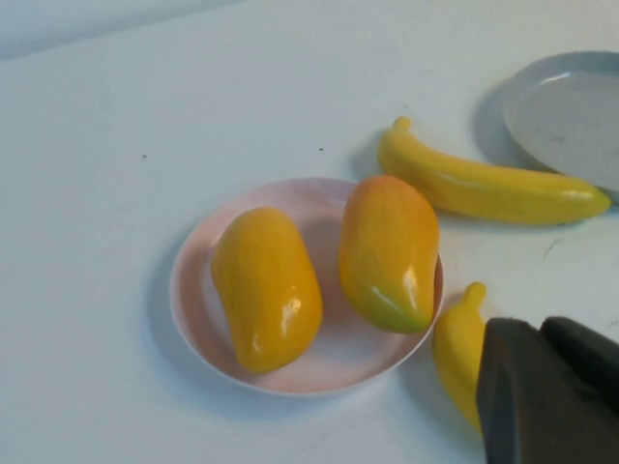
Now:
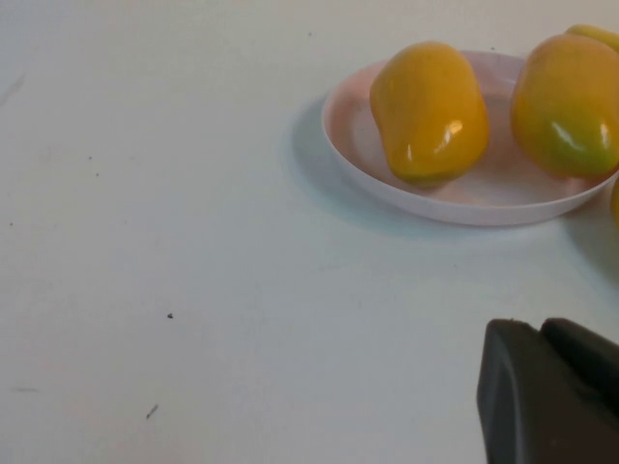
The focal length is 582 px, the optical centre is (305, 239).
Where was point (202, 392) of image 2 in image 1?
out of view
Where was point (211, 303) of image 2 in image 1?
out of view
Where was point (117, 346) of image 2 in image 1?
out of view
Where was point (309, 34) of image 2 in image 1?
[148, 155]
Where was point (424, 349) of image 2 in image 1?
out of view
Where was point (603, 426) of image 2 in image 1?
on the gripper
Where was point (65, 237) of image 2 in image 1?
out of view
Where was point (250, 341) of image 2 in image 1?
out of view
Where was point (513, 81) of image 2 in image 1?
[345, 201]
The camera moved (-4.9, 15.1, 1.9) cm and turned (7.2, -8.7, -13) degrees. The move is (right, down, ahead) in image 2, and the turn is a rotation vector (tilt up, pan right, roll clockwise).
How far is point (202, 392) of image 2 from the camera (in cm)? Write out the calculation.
In image 1: out of view, so can't triangulate
Estimated depth ≈ 25.2 cm
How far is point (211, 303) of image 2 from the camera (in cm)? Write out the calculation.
In image 1: out of view, so can't triangulate
Estimated depth ≈ 29.0 cm
